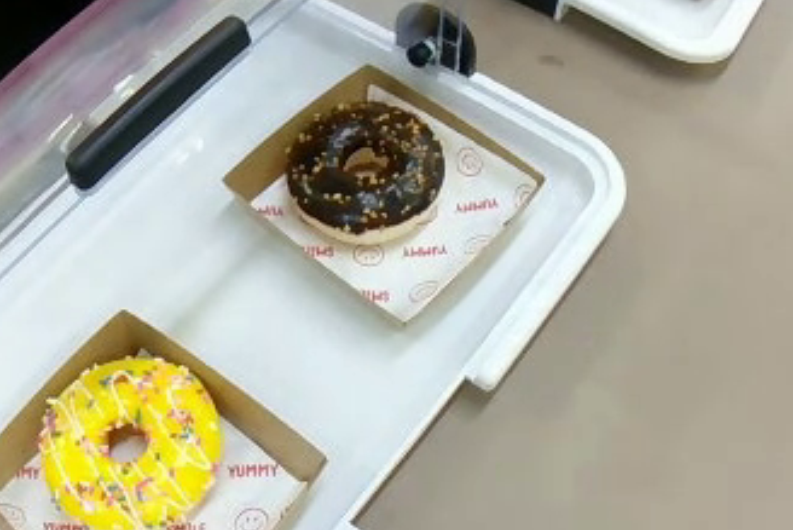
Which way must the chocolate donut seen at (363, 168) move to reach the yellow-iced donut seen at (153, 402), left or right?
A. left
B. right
A. left
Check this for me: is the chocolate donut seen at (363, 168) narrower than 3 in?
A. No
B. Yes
A. No
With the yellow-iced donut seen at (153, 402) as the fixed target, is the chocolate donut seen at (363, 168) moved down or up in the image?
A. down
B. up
A. down
